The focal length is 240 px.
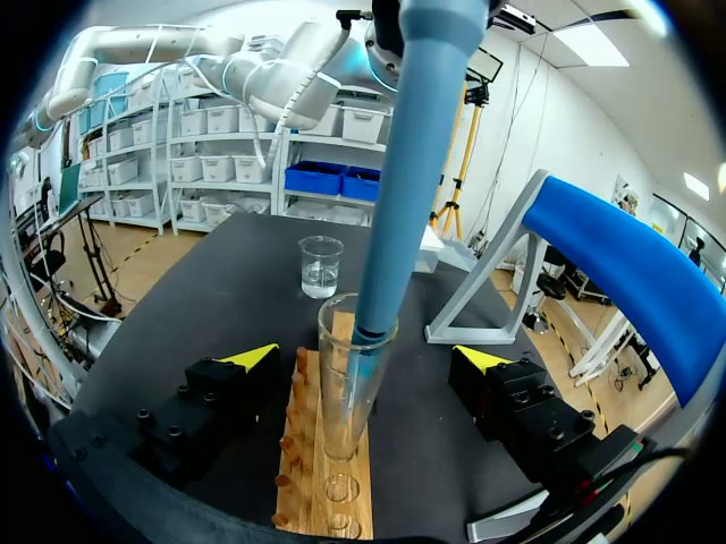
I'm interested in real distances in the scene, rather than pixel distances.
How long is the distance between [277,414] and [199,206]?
2.227 metres

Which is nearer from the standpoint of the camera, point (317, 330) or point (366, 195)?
point (317, 330)

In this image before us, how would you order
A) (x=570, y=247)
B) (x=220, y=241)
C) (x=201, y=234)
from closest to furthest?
(x=570, y=247) < (x=220, y=241) < (x=201, y=234)

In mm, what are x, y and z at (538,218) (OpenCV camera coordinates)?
(183, -50, 206)

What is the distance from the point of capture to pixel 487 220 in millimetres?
2335

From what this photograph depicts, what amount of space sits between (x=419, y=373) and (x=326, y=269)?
7.70 inches

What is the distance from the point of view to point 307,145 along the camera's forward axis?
198.1 cm

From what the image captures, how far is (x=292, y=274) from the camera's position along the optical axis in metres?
0.416

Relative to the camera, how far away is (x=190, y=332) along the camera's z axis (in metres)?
0.253

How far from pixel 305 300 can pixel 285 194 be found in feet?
5.189

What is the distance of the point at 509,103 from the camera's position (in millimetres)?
1721

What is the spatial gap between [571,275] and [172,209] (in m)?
4.530

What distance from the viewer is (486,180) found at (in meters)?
2.162

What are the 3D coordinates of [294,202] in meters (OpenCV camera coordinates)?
(-0.657, -0.559, 2.018)

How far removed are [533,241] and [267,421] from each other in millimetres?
375

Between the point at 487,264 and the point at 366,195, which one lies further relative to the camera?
the point at 366,195

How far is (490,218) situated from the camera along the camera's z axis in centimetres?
236.4

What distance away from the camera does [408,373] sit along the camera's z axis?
278 mm

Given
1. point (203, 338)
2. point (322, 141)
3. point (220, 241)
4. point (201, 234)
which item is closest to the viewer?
point (203, 338)

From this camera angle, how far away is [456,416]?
0.226 metres

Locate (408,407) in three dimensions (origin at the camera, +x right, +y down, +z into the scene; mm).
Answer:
(46, 162, 235)

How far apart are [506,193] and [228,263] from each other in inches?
105.03

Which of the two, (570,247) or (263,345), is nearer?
(570,247)
